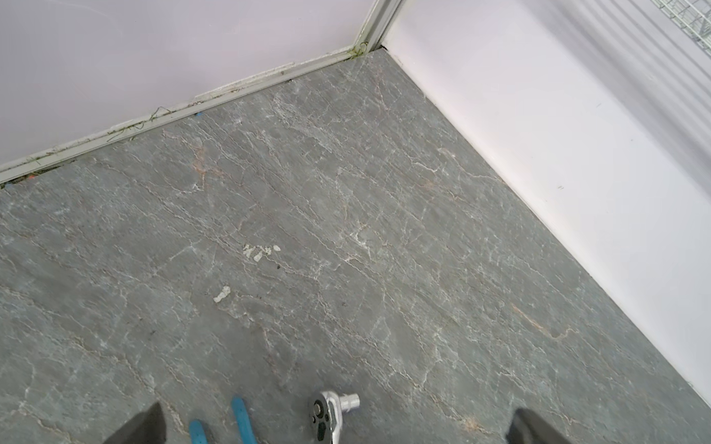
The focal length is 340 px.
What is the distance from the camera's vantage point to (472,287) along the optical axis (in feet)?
1.454

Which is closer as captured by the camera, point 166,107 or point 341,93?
point 166,107

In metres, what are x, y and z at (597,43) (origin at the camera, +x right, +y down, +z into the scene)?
(0.317, -0.221, 0.496)

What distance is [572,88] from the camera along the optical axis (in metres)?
0.531

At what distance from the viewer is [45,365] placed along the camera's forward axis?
211 millimetres

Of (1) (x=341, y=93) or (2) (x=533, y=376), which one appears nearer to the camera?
(2) (x=533, y=376)

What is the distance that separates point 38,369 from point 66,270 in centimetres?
6.7

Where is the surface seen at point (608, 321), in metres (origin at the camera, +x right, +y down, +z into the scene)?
(0.378, 0.142, 0.549)

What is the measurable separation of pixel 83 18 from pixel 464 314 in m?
0.447

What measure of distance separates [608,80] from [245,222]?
1.684 ft

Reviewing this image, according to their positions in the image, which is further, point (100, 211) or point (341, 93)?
point (341, 93)

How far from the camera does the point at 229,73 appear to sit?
0.413 meters

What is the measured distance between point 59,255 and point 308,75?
0.365 meters

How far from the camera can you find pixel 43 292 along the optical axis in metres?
0.228

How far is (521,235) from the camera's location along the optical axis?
55.0 centimetres

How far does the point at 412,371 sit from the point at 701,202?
18.39 inches

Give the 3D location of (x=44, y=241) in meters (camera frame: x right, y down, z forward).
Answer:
(-0.240, 0.014, 0.244)

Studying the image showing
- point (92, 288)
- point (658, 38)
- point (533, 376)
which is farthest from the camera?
point (658, 38)

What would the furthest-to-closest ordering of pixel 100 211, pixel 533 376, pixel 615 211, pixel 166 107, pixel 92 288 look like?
pixel 615 211 > pixel 533 376 > pixel 166 107 > pixel 100 211 > pixel 92 288

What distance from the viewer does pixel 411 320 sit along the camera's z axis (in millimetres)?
375

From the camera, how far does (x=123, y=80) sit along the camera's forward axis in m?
0.307

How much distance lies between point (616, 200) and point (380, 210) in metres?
0.384

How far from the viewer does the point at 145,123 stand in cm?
33.5
